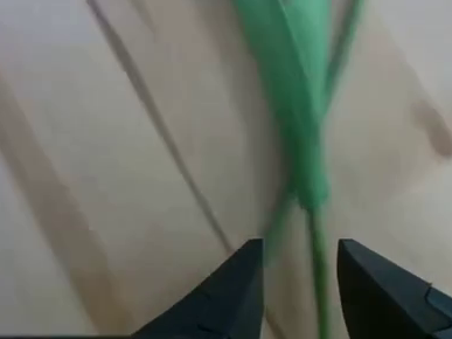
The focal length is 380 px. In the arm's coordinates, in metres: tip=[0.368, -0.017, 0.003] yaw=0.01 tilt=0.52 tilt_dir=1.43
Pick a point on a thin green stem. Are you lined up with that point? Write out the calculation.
Thin green stem: pixel (318, 268)
Spot straight below the gripper: (304, 259)
Offset right in the picture ≈ 0.004 m
Offset up in the picture ≈ -0.003 m
Picture right, in the arm's axes = (cos(yaw), sin(yaw)) = (cos(0.01), sin(0.01)) = (1.000, 0.010)
Picture up, in the arm's axes = (-sin(yaw), cos(yaw)) = (-0.010, 1.000)
Move = offset right × picture right + offset up × picture up = 0.004 × (1.000, 0.010) + (-0.003) × (-0.010, 1.000) = (0.004, -0.003) m
Target = tip + move = (0.368, -0.017) + (0.004, -0.003) = (0.372, -0.020) m
Length of the move = √(0.004² + (-0.003)²) = 0.005 m
Lined up (within 0.02 m)? 0.005 < 0.02, so yes
